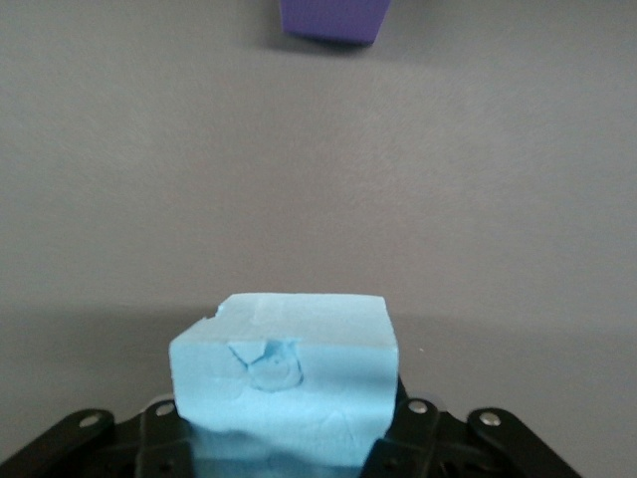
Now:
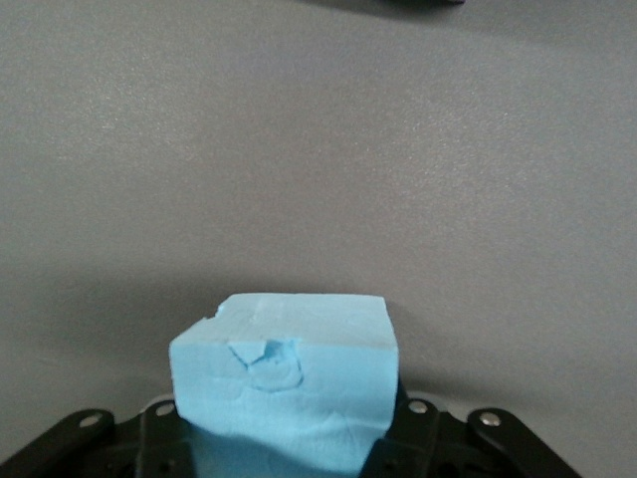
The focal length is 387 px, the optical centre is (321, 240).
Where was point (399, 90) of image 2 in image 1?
[338, 101]
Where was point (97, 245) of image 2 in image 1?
[146, 224]
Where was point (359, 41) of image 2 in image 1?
[309, 71]
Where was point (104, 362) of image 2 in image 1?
[159, 304]
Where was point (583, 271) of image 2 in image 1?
[467, 206]
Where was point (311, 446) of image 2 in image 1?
moved
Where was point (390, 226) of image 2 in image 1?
[342, 190]
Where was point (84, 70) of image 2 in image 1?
[123, 106]
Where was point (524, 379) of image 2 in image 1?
[438, 280]
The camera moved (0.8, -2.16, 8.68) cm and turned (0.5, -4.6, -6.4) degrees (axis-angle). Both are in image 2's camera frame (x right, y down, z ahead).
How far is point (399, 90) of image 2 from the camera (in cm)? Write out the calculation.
In image 1: (338, 101)
Lens distortion: small
Corrected for the turn = (338, 101) rotated by (-0.5, 4.6, 6.4) degrees = (384, 108)
Shift in y = 108 - 90 = 18 px
Pixels from centre = 108 - 240 = -132 px
Depth = (focal length * move down - pixels from centre * move ahead) / shift = (387 * (-2.16) - (-132) * 8.68) / 18 = (-835.92 - (-1145.76)) / 18 = 309.84 / 18 = 17.2 cm
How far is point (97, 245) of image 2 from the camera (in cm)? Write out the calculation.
In image 1: (146, 224)
Lens distortion: small
Corrected for the turn = (146, 224) rotated by (-0.5, 4.6, 6.4) degrees = (185, 211)
Shift in x = 185 - 97 = 88 px
Pixels from centre = 185 - 321 = -136 px
Depth = (focal length * move right - pixels from centre * move ahead) / shift = (387 * 0.8 - (-136) * 8.68) / 88 = (309.6 - (-1180.48)) / 88 = 1490.08 / 88 = 16.9 cm
